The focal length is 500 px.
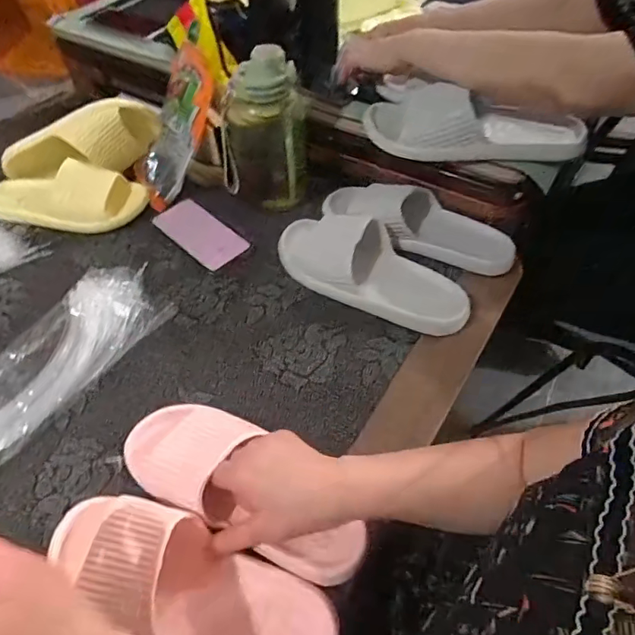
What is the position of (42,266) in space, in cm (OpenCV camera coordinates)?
(-38.9, -7.1, 70.5)

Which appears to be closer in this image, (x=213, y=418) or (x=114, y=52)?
(x=213, y=418)

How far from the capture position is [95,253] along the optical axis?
2.366 ft

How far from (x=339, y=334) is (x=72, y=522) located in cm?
34.0

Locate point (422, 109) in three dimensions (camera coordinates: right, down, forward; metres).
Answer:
(0.144, -0.285, 0.684)

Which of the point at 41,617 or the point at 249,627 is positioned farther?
the point at 249,627

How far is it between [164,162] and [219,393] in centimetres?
44.7

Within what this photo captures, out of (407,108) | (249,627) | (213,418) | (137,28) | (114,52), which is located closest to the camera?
(249,627)

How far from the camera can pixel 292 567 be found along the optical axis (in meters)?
0.440

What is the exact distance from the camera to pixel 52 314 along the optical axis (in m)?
0.610

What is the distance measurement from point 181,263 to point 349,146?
313mm

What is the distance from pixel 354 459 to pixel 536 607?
0.630 ft

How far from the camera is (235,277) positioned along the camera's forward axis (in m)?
0.682

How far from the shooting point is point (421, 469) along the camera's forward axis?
446 mm

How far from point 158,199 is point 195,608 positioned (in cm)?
57.1

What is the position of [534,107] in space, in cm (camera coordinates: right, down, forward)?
(28.0, -27.1, 64.3)

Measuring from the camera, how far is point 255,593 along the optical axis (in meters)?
0.423

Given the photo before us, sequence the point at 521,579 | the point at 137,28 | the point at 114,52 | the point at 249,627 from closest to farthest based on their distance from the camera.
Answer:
1. the point at 521,579
2. the point at 249,627
3. the point at 114,52
4. the point at 137,28

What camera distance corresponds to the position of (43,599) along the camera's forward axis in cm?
30.7

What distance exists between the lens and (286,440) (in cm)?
45.3

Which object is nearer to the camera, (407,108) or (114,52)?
(407,108)

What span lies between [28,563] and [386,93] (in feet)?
2.436

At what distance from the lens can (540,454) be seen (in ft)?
1.451
